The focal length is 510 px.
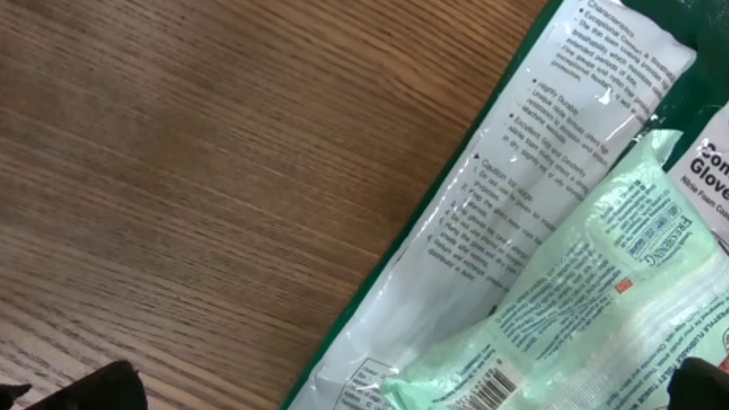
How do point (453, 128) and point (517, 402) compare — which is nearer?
point (517, 402)

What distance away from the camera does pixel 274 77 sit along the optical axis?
18.6 cm

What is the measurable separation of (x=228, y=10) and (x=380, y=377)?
0.140 m

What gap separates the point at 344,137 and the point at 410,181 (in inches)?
1.15

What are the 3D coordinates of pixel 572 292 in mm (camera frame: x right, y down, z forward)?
(66, 28, 155)

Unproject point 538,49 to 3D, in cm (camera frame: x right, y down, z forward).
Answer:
(6.2, -5.5, 17.6)

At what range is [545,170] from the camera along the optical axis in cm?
17.6

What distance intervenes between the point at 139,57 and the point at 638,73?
0.578 feet

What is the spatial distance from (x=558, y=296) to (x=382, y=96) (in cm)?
9.3

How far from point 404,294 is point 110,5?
0.464 ft

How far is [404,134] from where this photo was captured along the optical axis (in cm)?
19.0

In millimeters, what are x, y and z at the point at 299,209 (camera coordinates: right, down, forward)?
(-23, 2, 191)

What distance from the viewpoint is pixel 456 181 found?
0.174 m

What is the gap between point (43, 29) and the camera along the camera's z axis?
0.598ft

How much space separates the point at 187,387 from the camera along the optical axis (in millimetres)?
194

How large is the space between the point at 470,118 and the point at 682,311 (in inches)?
3.86

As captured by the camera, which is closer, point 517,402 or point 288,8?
point 517,402

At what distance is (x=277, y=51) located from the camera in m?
0.186

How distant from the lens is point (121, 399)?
91mm

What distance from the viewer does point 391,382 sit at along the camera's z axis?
16.6 cm

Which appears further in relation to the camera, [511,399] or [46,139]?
[46,139]
